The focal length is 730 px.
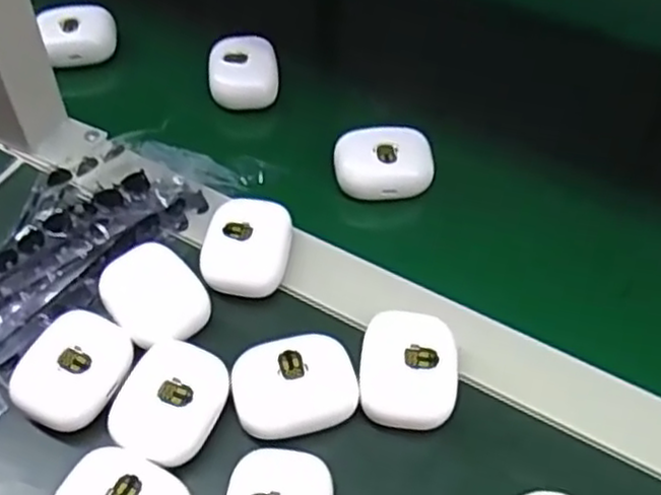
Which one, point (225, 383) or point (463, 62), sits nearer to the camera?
point (225, 383)

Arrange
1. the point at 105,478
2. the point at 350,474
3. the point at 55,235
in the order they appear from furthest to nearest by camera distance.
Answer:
the point at 55,235
the point at 350,474
the point at 105,478

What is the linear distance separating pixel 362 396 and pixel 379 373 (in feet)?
0.045

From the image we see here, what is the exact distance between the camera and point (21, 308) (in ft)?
1.222

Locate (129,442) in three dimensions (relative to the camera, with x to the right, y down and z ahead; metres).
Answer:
(-0.094, 0.092, 0.337)

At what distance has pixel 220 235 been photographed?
40.0 cm

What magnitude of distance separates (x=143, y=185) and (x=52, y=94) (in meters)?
0.096

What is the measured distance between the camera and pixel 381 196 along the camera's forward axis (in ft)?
1.483

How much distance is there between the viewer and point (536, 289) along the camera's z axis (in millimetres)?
941

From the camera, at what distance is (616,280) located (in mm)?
906

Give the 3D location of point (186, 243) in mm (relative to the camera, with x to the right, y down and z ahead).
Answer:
(-85, -2, 428)

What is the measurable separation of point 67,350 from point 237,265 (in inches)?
3.88

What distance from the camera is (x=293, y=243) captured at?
416 millimetres

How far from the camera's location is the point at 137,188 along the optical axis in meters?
0.431

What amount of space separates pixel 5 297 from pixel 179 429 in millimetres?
118

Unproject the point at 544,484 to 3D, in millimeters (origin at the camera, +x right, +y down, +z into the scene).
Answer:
(101, 112, 351)

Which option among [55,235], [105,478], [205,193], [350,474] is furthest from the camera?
[205,193]

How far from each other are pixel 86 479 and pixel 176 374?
0.203 feet

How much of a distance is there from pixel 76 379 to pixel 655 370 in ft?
2.528

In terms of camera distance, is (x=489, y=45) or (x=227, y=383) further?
(x=489, y=45)

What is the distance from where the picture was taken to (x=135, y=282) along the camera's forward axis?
38.9 cm

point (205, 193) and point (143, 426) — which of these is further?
point (205, 193)

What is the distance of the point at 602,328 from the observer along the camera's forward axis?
92.6 centimetres
